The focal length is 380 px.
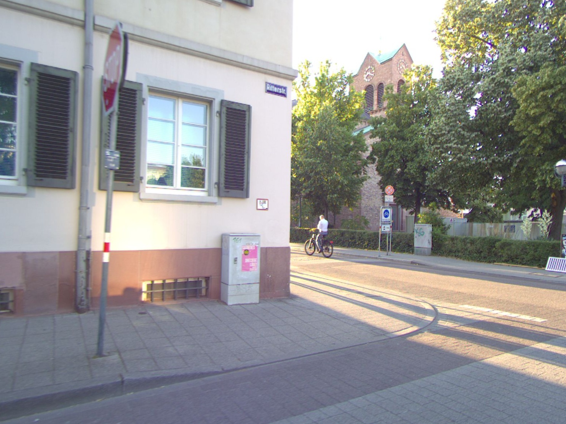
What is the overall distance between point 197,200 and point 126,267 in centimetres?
153

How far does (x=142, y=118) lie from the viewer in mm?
6040

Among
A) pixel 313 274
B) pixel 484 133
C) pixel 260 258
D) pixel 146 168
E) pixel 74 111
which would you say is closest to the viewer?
pixel 74 111

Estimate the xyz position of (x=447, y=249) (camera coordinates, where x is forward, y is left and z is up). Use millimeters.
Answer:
(17235, -7458, -1659)

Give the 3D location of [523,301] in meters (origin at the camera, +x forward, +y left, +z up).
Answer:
(7.32, -4.64, -1.66)

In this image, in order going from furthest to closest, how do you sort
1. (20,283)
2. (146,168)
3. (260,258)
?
(260,258)
(146,168)
(20,283)

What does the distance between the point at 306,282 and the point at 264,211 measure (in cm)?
248

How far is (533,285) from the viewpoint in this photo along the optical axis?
890 cm

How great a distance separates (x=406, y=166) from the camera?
38.9m

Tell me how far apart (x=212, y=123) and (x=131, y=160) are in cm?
149

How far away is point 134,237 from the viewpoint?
5.84 meters

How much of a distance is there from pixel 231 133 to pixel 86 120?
7.38 ft

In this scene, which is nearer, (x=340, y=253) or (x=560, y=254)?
(x=560, y=254)

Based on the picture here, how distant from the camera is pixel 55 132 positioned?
17.2ft

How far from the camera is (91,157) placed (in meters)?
5.55

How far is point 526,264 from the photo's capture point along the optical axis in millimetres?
13578

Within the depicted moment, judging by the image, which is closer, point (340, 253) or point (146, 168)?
point (146, 168)

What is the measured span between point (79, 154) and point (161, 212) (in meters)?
1.42

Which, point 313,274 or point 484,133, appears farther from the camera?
point 484,133

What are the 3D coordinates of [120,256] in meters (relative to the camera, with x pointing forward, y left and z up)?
(5.69, 2.46, -0.64)

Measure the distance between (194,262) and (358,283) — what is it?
14.6 feet

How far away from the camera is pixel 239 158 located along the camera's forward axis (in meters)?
6.72

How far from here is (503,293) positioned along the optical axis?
805 centimetres
